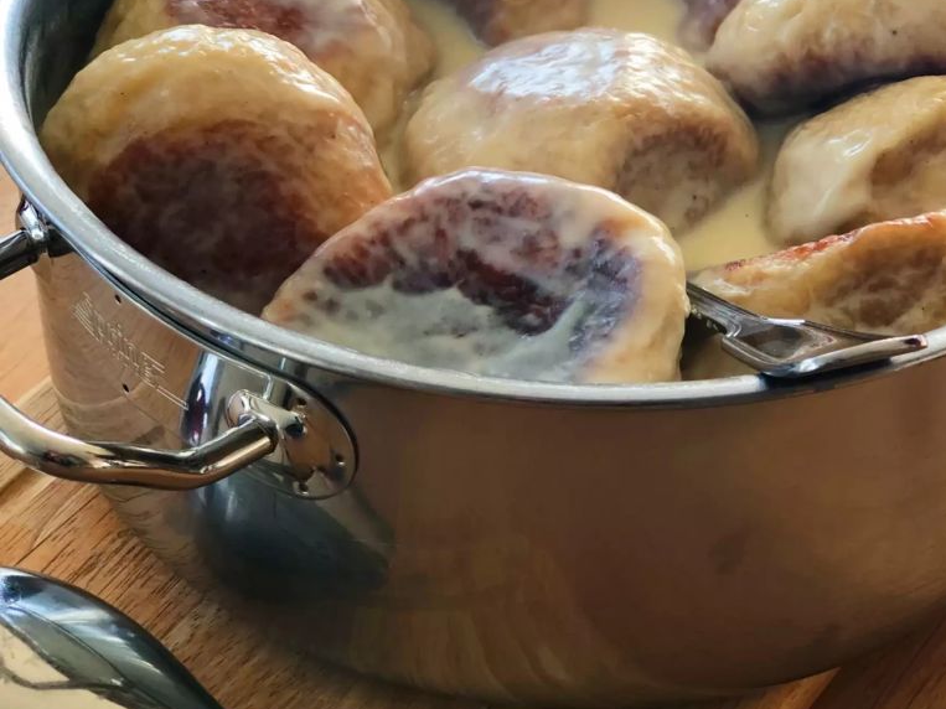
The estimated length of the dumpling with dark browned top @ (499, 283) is 8 centimetres.
